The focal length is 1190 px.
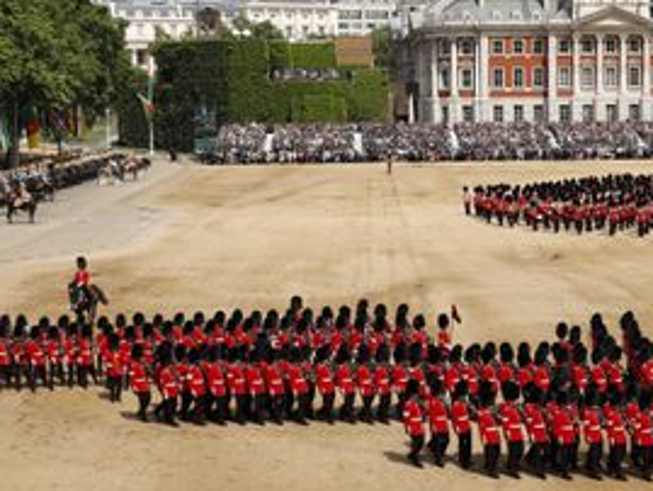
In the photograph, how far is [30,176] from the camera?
59.3 meters

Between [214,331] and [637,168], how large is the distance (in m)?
52.8

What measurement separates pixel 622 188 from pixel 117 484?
107 ft

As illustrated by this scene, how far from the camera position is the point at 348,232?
42.5m

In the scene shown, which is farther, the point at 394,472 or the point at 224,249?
the point at 224,249

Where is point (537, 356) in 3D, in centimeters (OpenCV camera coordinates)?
(334, 175, 1861)

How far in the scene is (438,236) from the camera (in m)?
40.7

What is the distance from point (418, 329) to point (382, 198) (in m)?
34.1

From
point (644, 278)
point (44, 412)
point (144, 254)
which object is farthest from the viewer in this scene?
point (144, 254)

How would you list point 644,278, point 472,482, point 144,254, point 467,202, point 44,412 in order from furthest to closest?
point 467,202, point 144,254, point 644,278, point 44,412, point 472,482

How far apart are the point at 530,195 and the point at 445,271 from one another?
12761 mm

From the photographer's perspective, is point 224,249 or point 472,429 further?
point 224,249

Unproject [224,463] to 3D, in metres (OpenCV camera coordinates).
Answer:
(-1.48, 3.20, 17.85)

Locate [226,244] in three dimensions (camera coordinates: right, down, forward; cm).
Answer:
(-330, -5, 4029)

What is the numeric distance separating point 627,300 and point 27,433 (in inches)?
600

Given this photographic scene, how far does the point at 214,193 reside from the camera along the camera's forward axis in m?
59.5

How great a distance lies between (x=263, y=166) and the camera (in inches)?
3078

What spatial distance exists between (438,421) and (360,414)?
3.06 m

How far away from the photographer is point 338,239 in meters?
40.6

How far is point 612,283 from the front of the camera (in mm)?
31012

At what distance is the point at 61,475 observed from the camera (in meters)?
17.4

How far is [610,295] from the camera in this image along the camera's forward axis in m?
29.3
